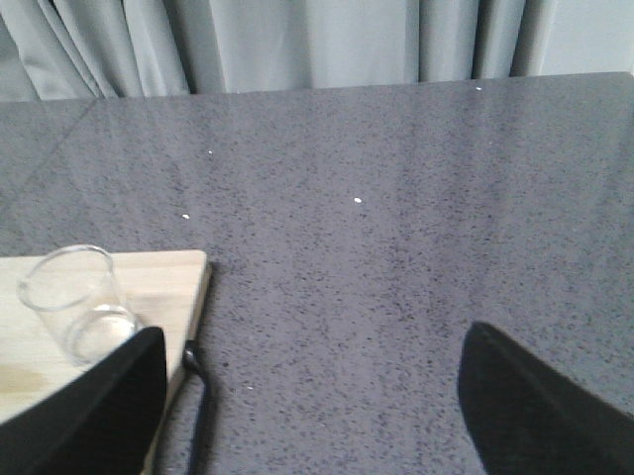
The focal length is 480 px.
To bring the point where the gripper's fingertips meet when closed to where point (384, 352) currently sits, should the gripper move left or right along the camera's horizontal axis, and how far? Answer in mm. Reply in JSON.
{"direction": "right", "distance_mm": 40}

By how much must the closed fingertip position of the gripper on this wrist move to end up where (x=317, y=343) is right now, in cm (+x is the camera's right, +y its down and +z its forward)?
(-0.3, 4.4, 19.6)

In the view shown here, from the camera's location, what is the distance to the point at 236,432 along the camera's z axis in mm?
271

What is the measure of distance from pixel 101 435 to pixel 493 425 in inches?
2.86

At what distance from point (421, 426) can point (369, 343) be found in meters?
0.06

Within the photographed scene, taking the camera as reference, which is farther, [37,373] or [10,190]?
[10,190]

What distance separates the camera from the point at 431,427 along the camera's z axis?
266 mm

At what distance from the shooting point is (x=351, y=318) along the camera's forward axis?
328 millimetres

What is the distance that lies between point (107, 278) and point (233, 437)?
11.2 cm

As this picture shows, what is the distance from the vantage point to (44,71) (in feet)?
2.05

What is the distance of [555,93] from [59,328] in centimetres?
55.5

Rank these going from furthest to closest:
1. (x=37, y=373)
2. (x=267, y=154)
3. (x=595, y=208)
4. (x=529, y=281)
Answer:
(x=267, y=154), (x=595, y=208), (x=529, y=281), (x=37, y=373)

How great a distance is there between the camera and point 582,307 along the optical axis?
12.74 inches

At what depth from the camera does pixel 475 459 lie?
0.25 m

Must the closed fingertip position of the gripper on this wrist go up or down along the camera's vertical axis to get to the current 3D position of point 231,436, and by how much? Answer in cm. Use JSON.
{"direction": "down", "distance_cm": 8.4}

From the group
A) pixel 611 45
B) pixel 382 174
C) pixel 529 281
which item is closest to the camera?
pixel 529 281

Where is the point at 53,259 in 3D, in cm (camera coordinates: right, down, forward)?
(-15.3, 1.9, 28.1)

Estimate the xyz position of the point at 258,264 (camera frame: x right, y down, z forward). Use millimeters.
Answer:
(-49, 29, 375)

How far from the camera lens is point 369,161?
48.1 centimetres

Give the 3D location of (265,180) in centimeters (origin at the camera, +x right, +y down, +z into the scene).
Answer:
(-5.3, -4.4, 46.5)

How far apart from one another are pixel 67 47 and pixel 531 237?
0.56 meters

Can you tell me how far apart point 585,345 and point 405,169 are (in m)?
0.22

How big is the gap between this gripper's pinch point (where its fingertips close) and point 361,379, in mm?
186

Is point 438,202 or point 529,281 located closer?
point 529,281

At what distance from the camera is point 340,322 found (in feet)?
1.07

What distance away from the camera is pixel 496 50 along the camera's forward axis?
1.969ft
